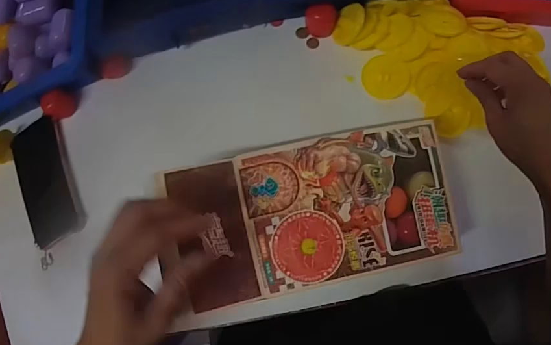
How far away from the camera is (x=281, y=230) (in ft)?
1.111

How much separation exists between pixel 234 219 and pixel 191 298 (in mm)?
76

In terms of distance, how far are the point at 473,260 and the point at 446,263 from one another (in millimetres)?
31

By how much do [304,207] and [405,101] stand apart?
0.631 feet

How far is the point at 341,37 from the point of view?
0.417 meters

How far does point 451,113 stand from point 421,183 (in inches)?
4.38

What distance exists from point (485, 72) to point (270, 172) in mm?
205

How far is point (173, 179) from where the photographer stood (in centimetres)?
33.0

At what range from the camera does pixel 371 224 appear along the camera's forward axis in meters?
0.334

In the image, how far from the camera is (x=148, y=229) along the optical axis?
0.243 metres

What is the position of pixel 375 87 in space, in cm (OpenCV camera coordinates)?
(10.4, -9.4, 41.8)

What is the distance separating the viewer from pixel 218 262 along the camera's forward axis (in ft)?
1.073

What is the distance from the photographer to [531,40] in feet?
1.315

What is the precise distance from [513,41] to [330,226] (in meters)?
0.327

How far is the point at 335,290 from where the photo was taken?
15.69 inches

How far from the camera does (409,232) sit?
34.5cm

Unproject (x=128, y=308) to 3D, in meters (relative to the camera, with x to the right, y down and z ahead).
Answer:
(-0.100, 0.083, 0.239)

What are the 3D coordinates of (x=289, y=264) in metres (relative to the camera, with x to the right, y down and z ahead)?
(0.011, 0.078, 0.335)
